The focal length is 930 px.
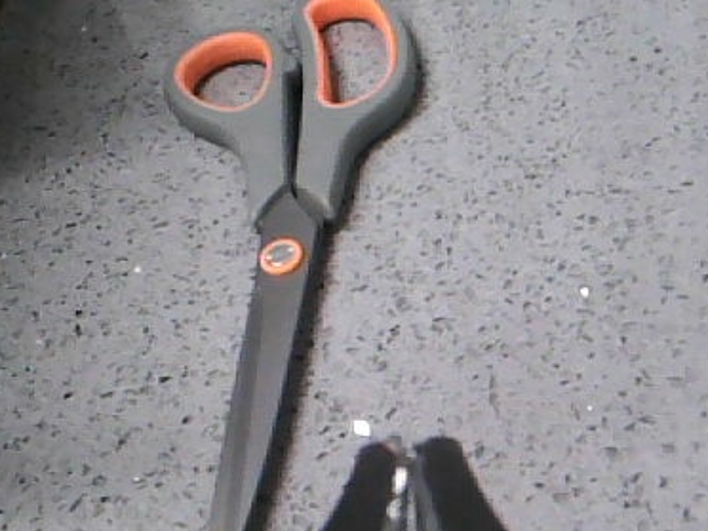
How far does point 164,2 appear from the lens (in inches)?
13.90

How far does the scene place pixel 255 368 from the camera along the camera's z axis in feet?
0.704

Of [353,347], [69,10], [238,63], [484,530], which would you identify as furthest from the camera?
[69,10]

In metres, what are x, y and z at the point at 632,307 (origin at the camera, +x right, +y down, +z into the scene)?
(0.063, 0.010, 0.209)

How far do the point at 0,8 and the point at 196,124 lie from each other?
140 millimetres

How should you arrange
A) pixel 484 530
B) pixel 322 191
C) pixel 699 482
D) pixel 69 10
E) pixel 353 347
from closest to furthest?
pixel 484 530 → pixel 699 482 → pixel 353 347 → pixel 322 191 → pixel 69 10

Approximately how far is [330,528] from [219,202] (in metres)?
0.184

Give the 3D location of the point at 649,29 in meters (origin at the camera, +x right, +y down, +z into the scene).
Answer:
(0.089, -0.071, 0.277)

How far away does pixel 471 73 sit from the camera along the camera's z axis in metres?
0.283

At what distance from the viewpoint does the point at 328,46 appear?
30.6cm

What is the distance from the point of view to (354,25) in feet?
1.017

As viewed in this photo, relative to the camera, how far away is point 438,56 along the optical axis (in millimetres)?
293

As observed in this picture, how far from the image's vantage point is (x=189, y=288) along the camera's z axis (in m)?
0.246

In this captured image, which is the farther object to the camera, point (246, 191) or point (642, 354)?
point (246, 191)

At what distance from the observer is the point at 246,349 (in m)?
0.220

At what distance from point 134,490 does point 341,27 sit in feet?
0.562

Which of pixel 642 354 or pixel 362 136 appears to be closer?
pixel 642 354

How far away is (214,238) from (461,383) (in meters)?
0.088

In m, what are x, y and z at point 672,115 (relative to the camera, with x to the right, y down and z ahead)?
(0.087, -0.041, 0.249)

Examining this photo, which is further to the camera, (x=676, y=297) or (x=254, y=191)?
(x=254, y=191)

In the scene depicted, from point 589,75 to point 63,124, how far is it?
6.65 inches

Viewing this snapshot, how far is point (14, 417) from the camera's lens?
22.9cm

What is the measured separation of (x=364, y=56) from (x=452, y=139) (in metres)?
0.053
